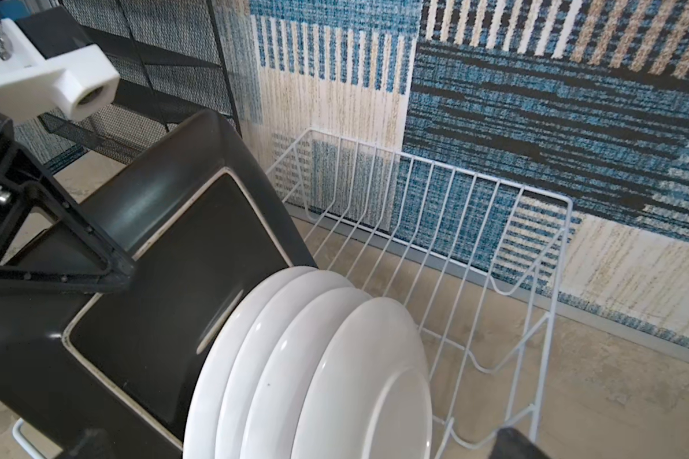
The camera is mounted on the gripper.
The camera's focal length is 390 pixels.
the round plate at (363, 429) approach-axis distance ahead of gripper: 0.102 m
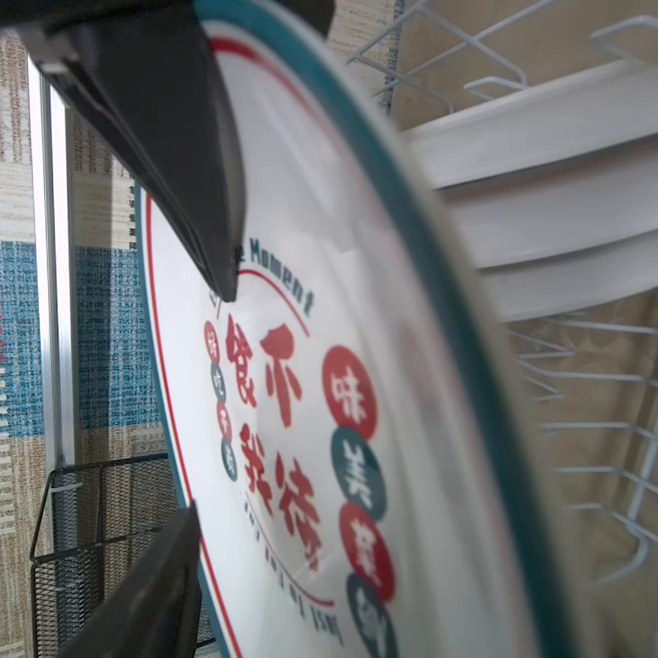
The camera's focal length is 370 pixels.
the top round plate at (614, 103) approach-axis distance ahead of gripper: 0.080 m
